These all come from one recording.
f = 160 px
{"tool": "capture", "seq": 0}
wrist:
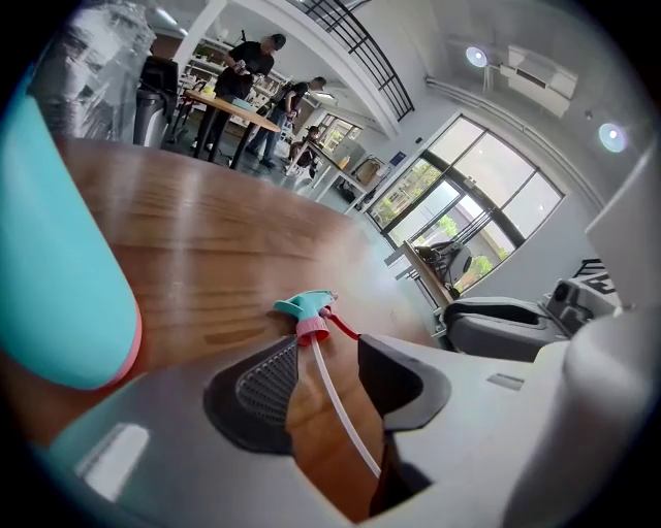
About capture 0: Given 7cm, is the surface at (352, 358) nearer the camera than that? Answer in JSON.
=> {"estimate": false}
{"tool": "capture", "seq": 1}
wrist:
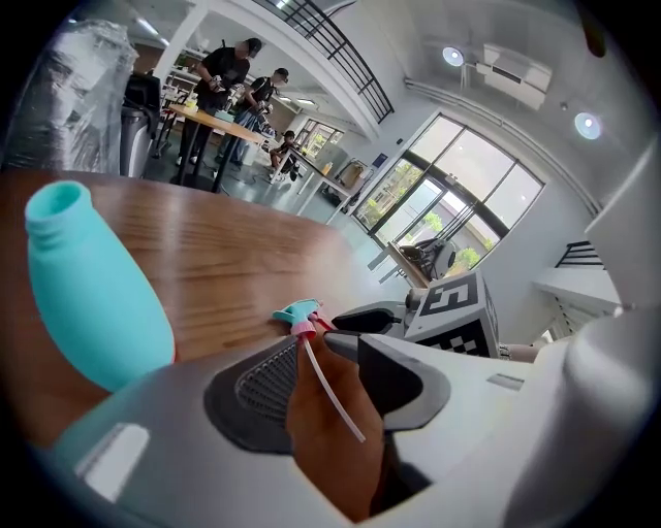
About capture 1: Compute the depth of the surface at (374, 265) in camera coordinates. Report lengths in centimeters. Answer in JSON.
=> {"estimate_cm": 128.1}
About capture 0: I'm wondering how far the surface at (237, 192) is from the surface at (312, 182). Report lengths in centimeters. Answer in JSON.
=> {"estimate_cm": 353.6}
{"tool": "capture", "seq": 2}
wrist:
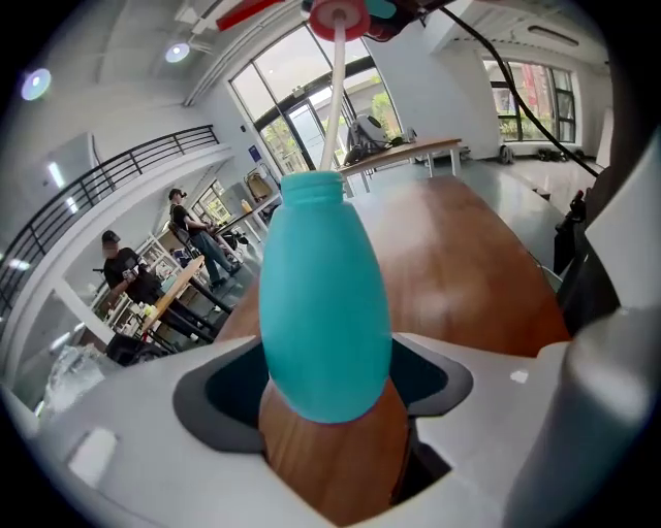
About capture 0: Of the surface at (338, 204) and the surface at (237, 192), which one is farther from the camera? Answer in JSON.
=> {"estimate": "surface at (338, 204)"}
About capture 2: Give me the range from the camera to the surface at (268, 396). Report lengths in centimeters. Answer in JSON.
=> {"estimate_cm": 15.9}
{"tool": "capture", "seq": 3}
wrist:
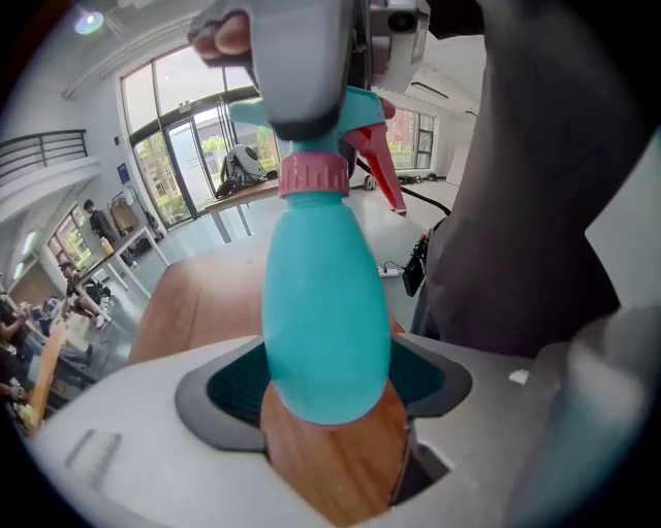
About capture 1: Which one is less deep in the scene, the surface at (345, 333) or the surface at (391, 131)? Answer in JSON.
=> {"estimate": "surface at (345, 333)"}
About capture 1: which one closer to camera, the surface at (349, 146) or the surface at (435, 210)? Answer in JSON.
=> {"estimate": "surface at (435, 210)"}
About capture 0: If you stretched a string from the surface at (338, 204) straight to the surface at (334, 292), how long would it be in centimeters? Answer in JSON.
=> {"estimate_cm": 354.3}
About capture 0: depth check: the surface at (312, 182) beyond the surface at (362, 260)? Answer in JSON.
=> {"estimate": true}
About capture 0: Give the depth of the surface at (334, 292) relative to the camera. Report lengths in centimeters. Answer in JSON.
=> {"estimate_cm": 23.4}
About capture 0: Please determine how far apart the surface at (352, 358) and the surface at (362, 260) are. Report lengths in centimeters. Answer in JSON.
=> {"estimate_cm": 24.1}
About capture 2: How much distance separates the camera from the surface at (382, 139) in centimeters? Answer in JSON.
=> {"estimate_cm": 119.6}
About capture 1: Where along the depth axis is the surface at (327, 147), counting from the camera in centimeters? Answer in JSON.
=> {"estimate_cm": 454.9}
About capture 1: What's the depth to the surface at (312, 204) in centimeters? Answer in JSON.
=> {"estimate_cm": 329.1}
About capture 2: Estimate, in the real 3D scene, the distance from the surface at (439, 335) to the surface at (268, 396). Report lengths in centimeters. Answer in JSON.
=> {"estimate_cm": 22.4}
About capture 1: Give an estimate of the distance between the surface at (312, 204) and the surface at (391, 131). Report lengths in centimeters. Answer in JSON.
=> {"estimate_cm": 334.1}
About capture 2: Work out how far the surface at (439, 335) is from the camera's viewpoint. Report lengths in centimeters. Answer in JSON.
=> {"estimate_cm": 13.8}
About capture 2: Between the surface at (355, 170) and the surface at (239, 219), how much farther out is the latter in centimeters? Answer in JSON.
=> {"estimate_cm": 82.9}
